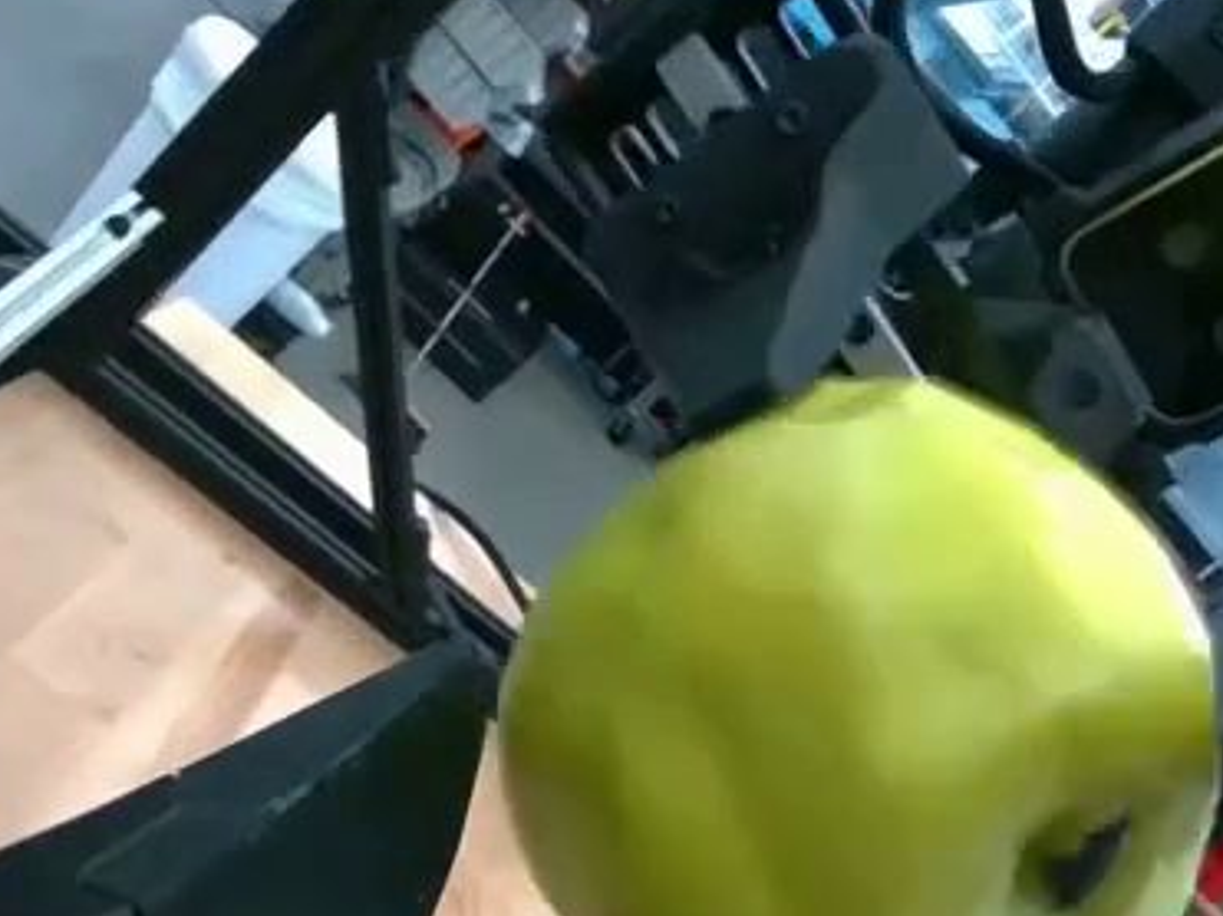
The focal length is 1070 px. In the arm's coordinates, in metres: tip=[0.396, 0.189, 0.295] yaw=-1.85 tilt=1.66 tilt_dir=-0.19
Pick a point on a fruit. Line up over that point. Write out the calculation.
Fruit: pixel (862, 673)
Where the gripper would land: (867, 683)
Error right in the picture: about -0.009 m
Error up in the picture: about -0.019 m
Picture right, in the arm's axes = (cos(yaw), sin(yaw)) = (cos(-1.85), sin(-1.85)) = (-0.276, -0.961)
Picture up, in the arm's axes = (-sin(yaw), cos(yaw)) = (0.961, -0.276)
Move = error right * picture right + error up * picture up = -0.009 * (-0.276, -0.961) + (-0.019) * (0.961, -0.276) = (-0.016, 0.014) m
Goal = tip + move = (0.396, 0.189) + (-0.016, 0.014) = (0.380, 0.203) m
Distance to move = sqrt((-0.016)^2 + 0.014^2) = 0.021 m
Lined up already (within 0.02 m)? 0.021 >= 0.02, so no
